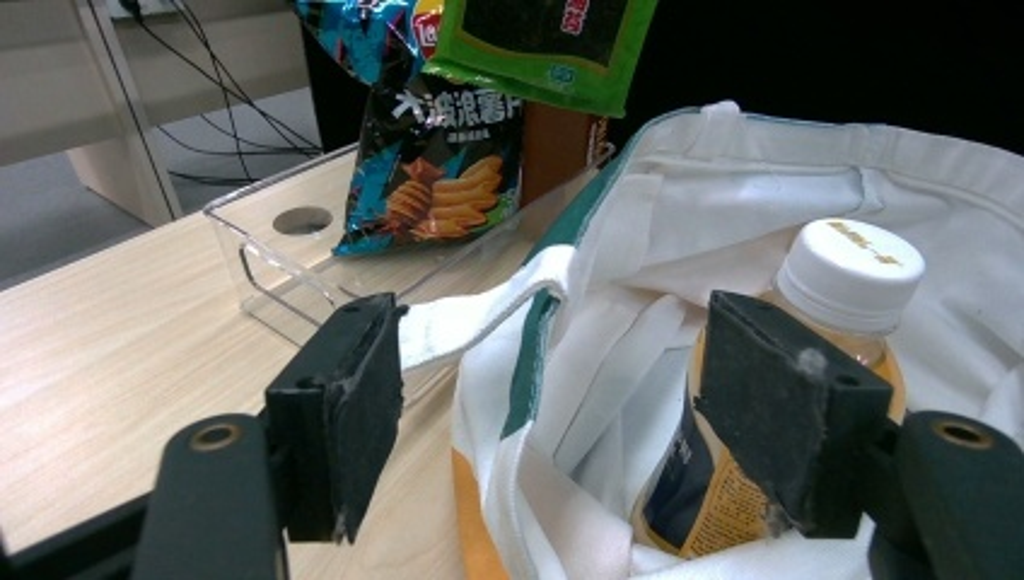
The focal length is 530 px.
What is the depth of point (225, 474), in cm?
5.6
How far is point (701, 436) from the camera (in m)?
0.174
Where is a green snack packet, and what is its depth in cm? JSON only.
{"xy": [549, 51], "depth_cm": 27.9}
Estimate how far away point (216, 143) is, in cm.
200.0
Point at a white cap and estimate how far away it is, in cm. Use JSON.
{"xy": [851, 271], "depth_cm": 12.7}
